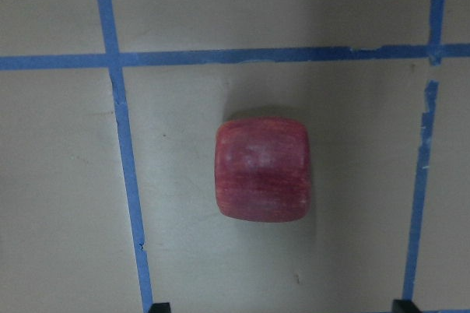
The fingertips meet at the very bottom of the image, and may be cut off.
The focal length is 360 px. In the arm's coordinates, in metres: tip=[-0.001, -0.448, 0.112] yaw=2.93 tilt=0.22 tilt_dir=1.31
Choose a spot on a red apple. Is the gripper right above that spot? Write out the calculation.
Red apple: at (261, 154)
Going straight down, the gripper lands at: (270, 218)
Gap right in the image ~ -0.006 m
Gap up in the image ~ 0.047 m
Image right, in the arm's axes = (cos(yaw), sin(yaw)) = (cos(2.93), sin(2.93)) = (-0.978, 0.210)
Image up, in the arm's axes = (-sin(yaw), cos(yaw)) = (-0.210, -0.978)
Move = gap right * image right + gap up * image up = -0.006 * (-0.978, 0.210) + 0.047 * (-0.210, -0.978) = (-0.004, -0.047) m
Target = tip + move = (-0.001, -0.448) + (-0.004, -0.047) = (-0.005, -0.495) m
Distance to move = sqrt((-0.004)**2 + (-0.047)**2) = 0.047 m
Lined up (within 0.02 m)? 0.047 >= 0.02, so no
